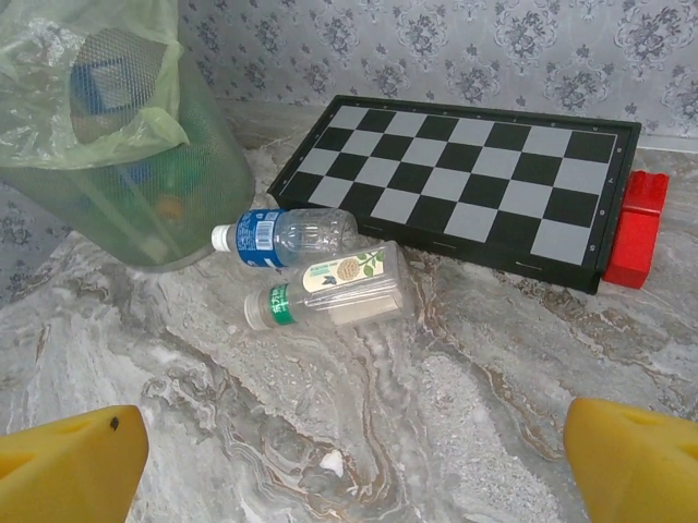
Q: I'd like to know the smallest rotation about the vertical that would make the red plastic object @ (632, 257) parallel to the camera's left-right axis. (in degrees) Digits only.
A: 60
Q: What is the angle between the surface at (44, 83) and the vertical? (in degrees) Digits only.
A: 9
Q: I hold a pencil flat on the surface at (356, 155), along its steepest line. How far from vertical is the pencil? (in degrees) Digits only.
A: 90
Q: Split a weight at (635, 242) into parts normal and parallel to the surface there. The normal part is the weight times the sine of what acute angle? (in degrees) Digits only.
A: 87
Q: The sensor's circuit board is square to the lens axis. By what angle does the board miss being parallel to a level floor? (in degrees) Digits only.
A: 38
